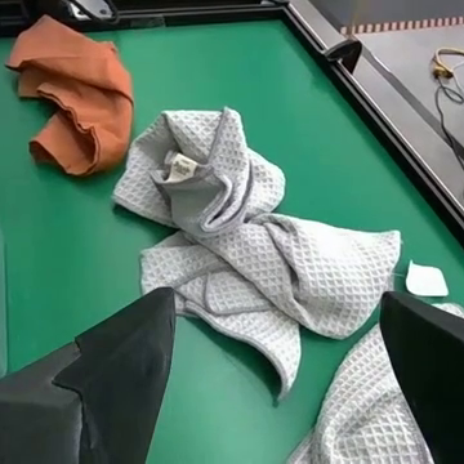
What's the tool-frame vertical offset between the gripper's line and the light grey waffle-weave towel near <367, 432>?
A: up by 0.185 m
B: down by 0.185 m
B

The light grey waffle-weave towel near <367, 432> is how far from the camera?
A: 0.303 m
B: 0.154 m
C: 0.078 m
A

Does aligning the hand with the light grey waffle-weave towel near <367, 432> involve moving right?
A: No
B: Yes
B

